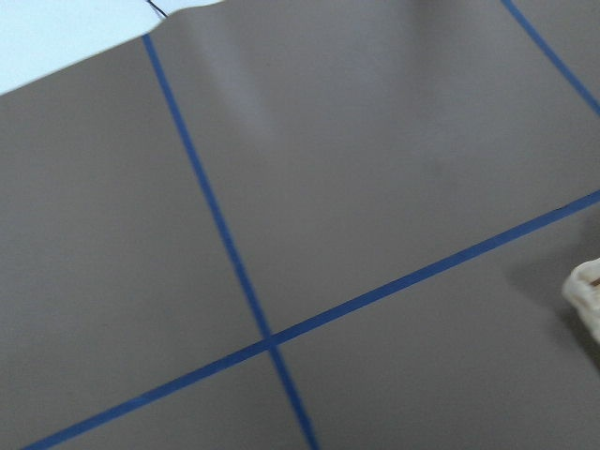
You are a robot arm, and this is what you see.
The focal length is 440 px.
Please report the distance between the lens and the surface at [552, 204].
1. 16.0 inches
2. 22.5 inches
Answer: 1
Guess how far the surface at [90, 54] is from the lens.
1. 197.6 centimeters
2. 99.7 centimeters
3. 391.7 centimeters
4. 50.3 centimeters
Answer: 4
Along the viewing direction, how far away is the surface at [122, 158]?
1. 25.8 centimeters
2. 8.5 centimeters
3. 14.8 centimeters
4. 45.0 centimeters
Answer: 4
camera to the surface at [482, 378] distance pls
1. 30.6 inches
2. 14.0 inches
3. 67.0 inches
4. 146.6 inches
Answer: 2
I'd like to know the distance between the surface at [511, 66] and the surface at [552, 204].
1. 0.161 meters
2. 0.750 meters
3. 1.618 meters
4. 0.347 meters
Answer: 1
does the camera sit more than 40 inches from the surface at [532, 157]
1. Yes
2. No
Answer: 2
